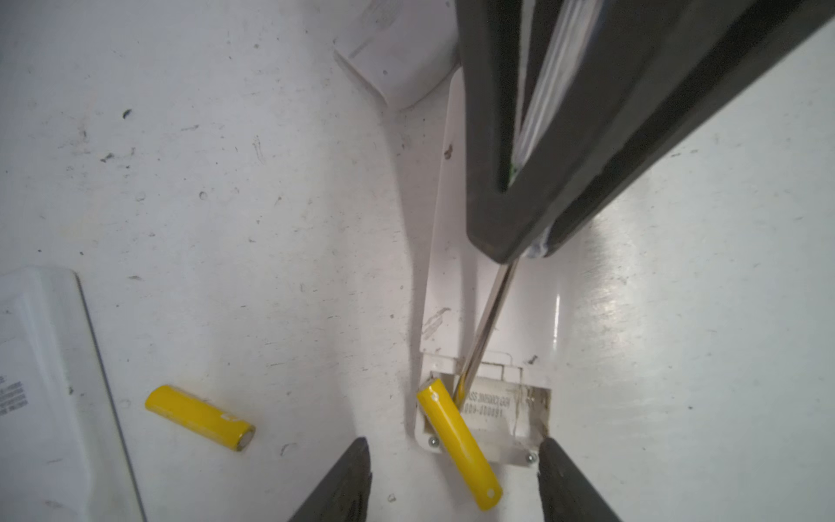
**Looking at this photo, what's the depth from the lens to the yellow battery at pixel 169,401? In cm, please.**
12.0

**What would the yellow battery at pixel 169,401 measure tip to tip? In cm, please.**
4.5

